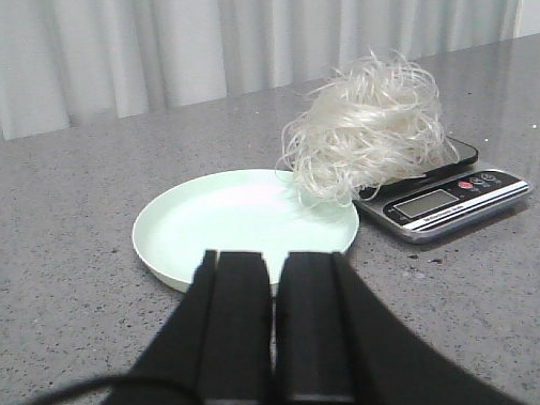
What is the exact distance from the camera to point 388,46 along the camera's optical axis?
95.4cm

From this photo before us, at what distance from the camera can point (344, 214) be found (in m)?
0.434

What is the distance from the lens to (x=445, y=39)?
1008 millimetres

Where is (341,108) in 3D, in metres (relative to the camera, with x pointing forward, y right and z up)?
(0.453, 0.063, 0.082)

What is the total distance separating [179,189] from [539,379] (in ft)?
1.047

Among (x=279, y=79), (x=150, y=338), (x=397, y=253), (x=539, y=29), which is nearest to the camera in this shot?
(x=150, y=338)

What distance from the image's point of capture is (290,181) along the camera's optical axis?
498 millimetres

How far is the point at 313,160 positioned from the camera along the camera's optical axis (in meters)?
0.451

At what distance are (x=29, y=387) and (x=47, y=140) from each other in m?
0.434

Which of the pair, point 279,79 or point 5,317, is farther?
point 279,79

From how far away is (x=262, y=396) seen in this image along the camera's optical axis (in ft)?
0.249

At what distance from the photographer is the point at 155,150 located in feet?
2.069

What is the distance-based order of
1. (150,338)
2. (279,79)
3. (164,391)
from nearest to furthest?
(164,391) → (150,338) → (279,79)

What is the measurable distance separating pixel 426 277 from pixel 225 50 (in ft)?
1.743

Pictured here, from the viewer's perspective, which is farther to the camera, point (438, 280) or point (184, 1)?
point (184, 1)

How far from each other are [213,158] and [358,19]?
1.471ft

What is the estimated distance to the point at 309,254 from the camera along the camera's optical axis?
0.116 metres

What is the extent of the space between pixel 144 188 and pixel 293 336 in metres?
0.468

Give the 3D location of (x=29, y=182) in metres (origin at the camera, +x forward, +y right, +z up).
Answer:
(0.567, -0.257, 0.022)

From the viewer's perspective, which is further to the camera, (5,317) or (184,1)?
(184,1)

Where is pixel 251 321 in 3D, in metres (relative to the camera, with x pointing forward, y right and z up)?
(0.091, -0.003, -0.020)

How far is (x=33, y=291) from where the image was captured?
395 mm
